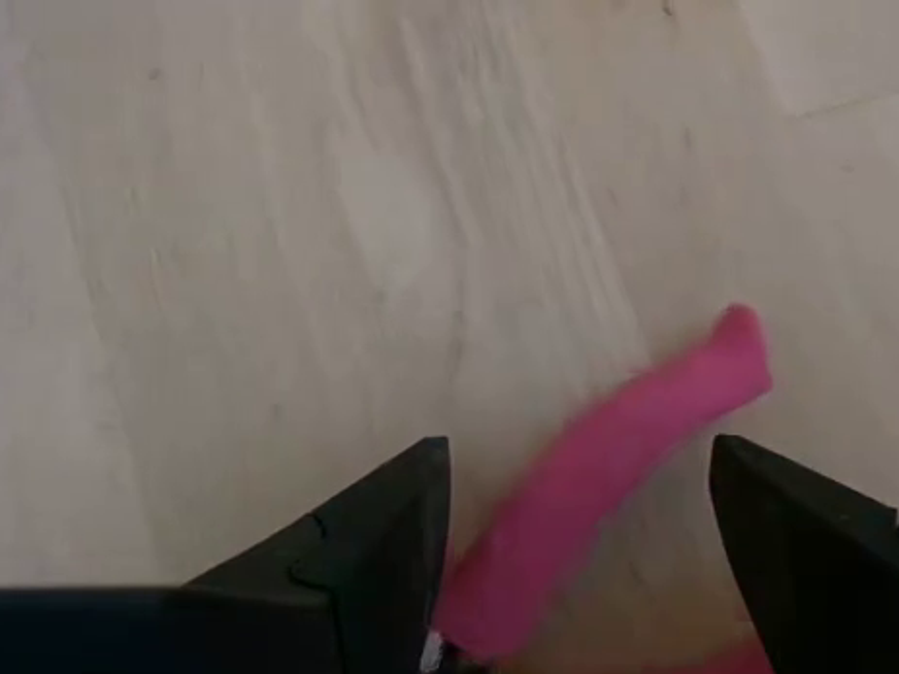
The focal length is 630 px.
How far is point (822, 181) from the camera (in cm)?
13.2
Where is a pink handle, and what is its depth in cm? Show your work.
Location: (600, 459)
Edges: (447, 638), (757, 316)
Span in pixels = √((757 - 447)² + (638 - 316)²) = 447 px
True span ≈ 8.0 cm
Depth = focal length × true span / span in pixels = 630 × 8.0 / 447 = 11.3 cm
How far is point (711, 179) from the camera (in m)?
0.129
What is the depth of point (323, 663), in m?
0.056
